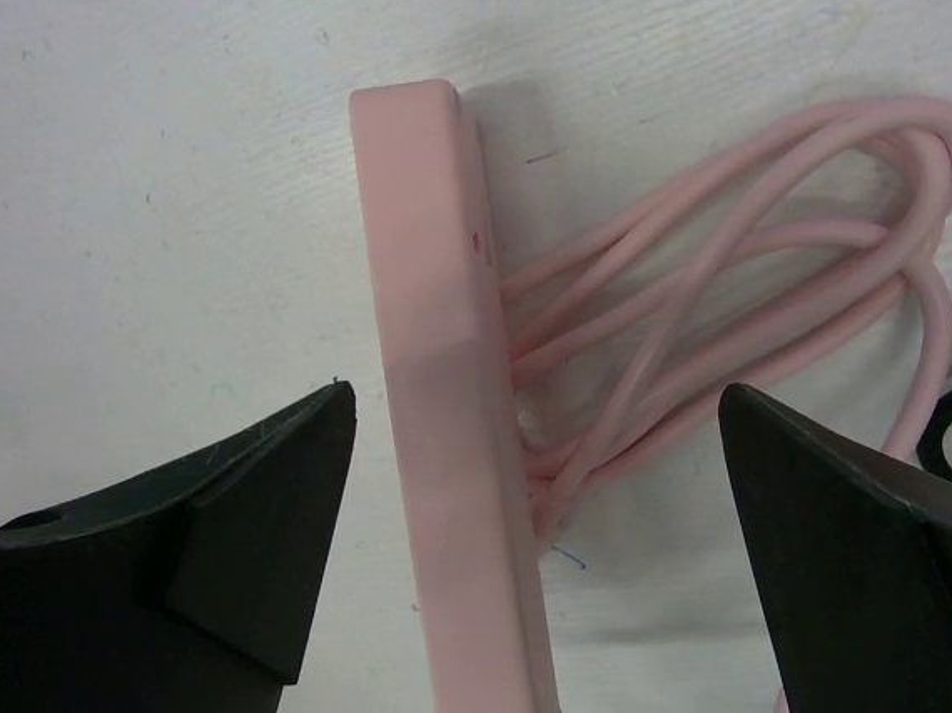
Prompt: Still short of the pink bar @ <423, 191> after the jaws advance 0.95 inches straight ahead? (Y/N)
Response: Y

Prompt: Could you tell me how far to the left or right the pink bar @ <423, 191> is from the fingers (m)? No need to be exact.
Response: left by 0.03 metres

